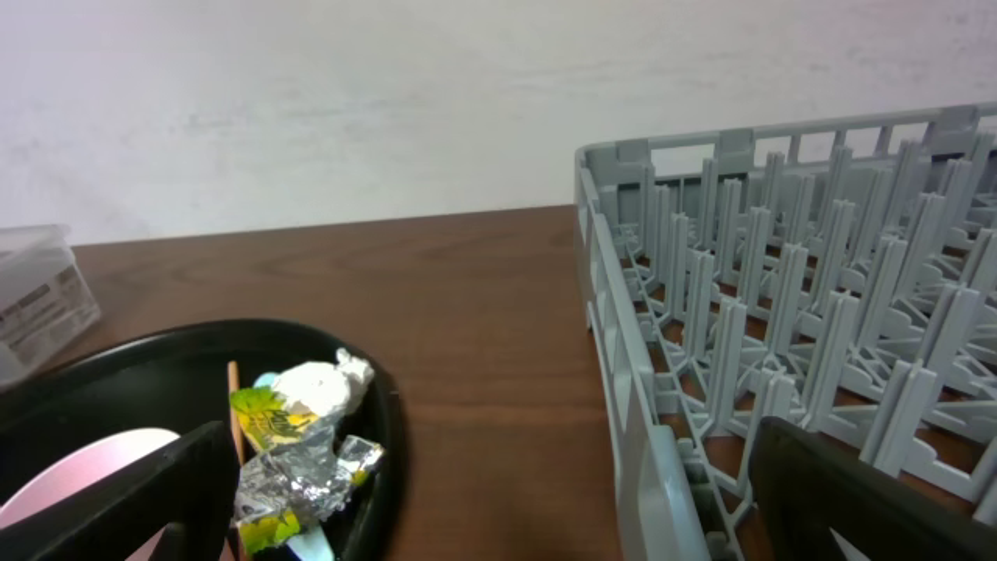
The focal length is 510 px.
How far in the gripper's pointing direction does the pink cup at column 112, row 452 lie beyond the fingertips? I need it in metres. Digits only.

0.099

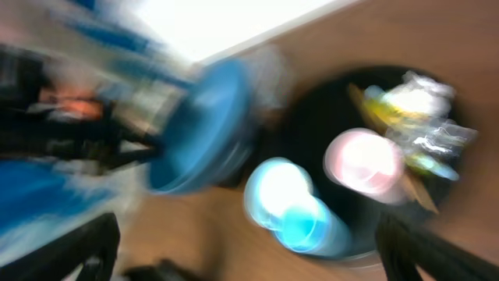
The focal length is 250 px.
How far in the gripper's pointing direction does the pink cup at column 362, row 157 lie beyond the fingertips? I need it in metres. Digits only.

0.206

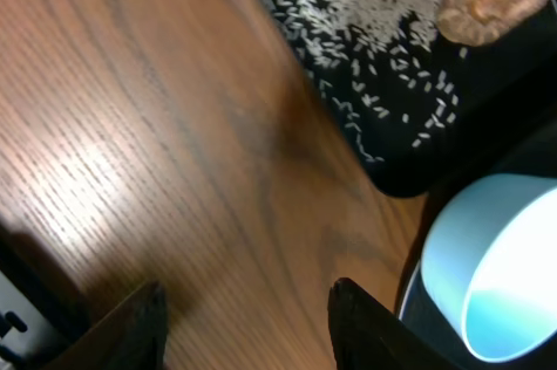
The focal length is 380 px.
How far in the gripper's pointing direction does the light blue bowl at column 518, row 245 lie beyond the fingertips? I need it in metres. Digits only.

0.144

